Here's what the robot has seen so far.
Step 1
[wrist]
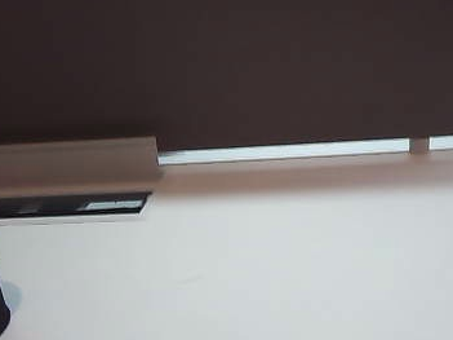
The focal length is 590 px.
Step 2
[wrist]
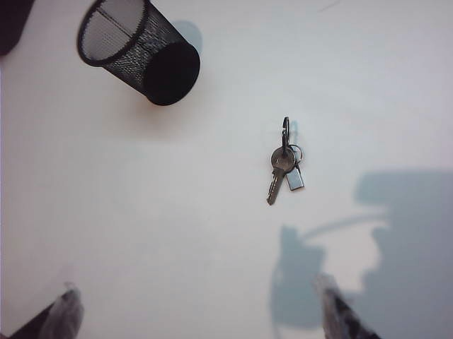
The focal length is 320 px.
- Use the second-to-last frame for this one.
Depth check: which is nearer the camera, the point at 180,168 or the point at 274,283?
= point at 274,283
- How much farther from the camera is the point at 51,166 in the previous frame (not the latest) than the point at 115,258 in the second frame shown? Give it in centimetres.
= 38.9
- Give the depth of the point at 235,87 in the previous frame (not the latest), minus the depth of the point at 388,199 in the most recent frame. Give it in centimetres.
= 45.4
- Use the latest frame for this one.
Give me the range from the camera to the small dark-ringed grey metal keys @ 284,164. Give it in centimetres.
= 29.1
